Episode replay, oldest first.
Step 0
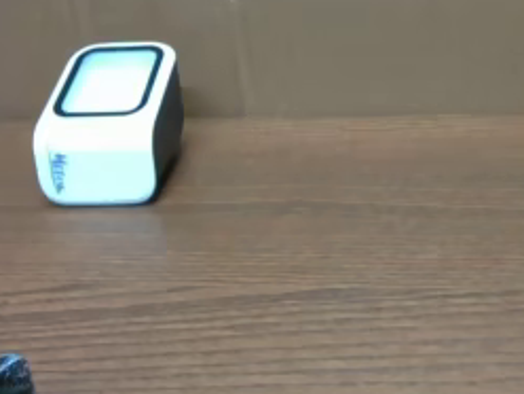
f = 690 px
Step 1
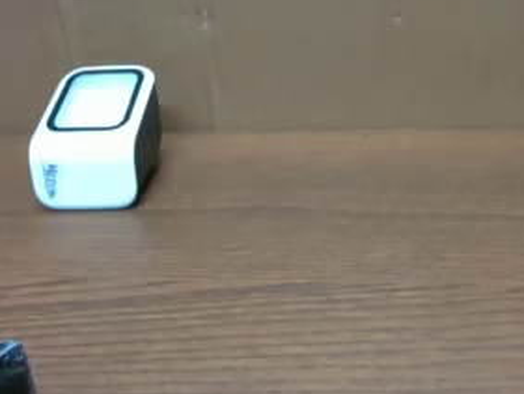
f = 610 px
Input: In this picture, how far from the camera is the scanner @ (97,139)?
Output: ~19.6 inches.
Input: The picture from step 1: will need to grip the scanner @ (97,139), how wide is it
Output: ~4.3 inches.
